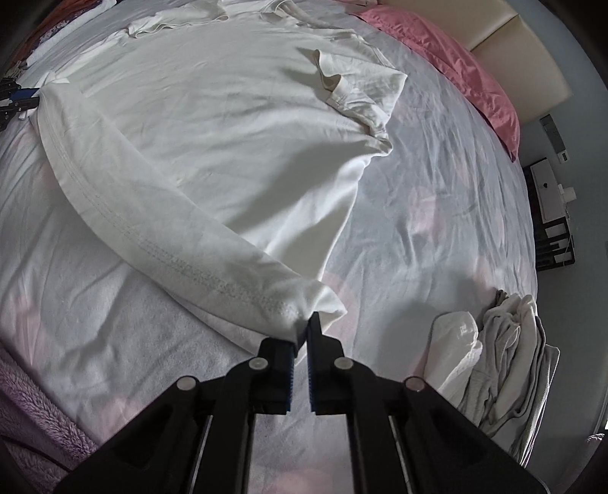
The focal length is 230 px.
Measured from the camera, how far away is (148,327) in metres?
0.133

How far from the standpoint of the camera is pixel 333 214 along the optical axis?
185mm

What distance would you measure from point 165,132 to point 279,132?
0.108 meters

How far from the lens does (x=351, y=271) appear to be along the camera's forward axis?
0.626 feet

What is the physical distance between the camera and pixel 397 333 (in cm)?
19.5

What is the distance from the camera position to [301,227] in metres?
0.176

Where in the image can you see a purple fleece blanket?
(30,410)

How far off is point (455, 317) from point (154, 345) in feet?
0.887

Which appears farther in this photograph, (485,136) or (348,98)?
(485,136)

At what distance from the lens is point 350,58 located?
0.264m

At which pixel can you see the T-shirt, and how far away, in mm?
[209,133], 177 mm

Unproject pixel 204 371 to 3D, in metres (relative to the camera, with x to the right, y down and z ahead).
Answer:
(-0.068, 0.081, 0.140)

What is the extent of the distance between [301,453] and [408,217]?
254 millimetres

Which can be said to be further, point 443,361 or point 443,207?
point 443,207

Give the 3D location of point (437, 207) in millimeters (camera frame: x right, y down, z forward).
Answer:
(174, -62, 257)

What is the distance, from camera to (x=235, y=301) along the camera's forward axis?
4.58 inches

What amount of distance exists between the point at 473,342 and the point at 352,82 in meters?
0.361

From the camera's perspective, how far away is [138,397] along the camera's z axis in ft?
0.386

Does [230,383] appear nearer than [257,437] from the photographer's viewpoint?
Yes
